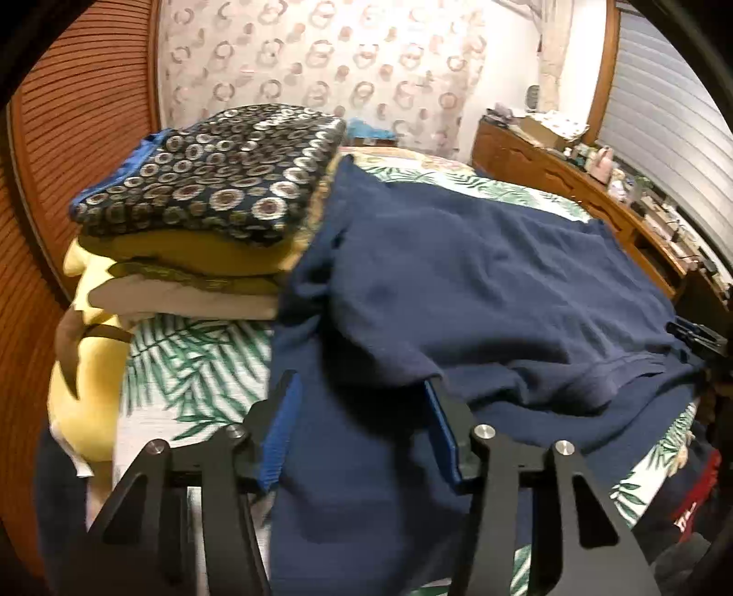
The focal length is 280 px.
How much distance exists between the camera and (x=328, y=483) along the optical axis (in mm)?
100

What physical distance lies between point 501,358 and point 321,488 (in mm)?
113

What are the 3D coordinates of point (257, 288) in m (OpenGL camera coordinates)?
(-0.056, 0.011, -0.149)

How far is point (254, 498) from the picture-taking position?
0.10 meters

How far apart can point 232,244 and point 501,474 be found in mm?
145

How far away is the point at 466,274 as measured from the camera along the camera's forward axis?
6.66 inches

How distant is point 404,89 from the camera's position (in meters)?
1.48

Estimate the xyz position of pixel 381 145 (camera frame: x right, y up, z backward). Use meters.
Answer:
(0.146, 1.047, -1.599)

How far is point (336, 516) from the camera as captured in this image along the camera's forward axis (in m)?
0.09

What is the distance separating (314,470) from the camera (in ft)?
0.34

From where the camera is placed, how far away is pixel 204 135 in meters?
0.19

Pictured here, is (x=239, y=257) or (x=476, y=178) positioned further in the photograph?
(x=476, y=178)

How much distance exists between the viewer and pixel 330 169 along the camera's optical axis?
0.693 feet

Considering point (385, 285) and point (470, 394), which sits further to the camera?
point (385, 285)

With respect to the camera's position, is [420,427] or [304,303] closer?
[420,427]

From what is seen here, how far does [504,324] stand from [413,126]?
2039 millimetres

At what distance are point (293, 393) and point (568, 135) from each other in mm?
2020

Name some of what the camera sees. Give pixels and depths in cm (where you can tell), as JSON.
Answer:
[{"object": "navy blue garment", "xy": [481, 275], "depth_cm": 17.0}, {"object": "yellow plush toy", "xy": [82, 376]}, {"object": "leaf-print bedcover", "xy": [192, 362], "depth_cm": 13.4}]
